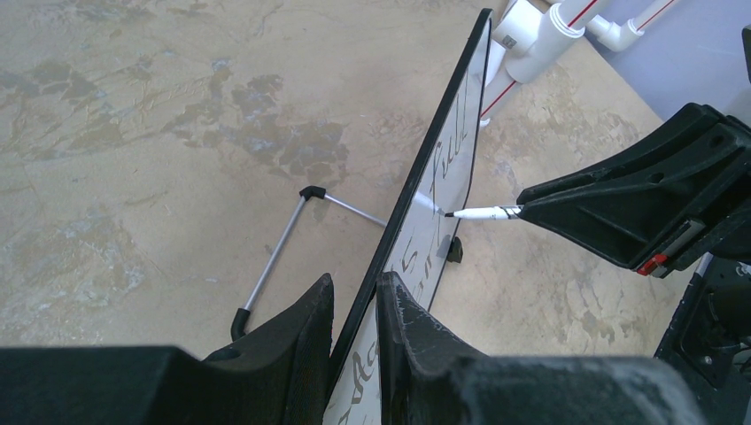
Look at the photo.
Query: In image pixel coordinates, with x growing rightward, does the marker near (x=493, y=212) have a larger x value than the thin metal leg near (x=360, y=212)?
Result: Yes
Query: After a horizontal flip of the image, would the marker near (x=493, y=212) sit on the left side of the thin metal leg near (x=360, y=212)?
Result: Yes
